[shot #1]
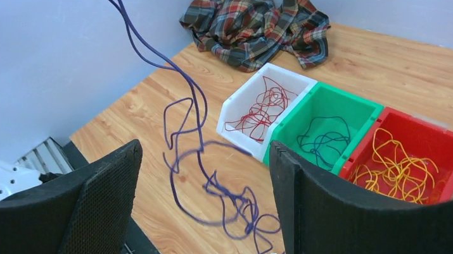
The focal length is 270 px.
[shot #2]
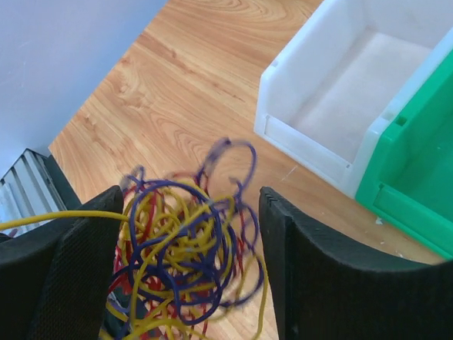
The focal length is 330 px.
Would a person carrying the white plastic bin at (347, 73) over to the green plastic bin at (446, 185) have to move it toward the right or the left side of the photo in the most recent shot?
Right
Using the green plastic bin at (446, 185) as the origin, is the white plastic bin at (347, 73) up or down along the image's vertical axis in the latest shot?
Up
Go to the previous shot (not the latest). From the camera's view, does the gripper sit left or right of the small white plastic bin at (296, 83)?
Left
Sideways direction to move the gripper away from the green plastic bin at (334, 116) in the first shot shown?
Left
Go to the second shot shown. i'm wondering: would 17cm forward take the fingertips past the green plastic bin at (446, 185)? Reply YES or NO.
YES
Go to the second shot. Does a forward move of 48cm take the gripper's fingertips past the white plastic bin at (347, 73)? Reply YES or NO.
YES
